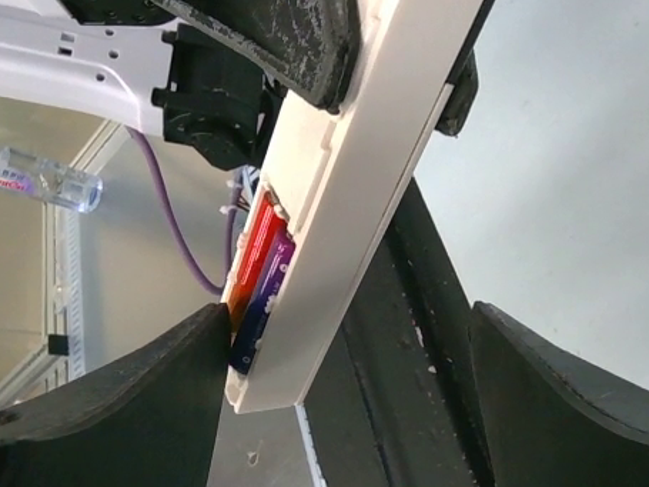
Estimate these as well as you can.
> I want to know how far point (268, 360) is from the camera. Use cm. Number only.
14.1
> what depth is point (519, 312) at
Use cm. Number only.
33.9
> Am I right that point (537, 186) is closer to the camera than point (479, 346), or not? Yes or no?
no
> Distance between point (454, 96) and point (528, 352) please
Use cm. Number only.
5.2
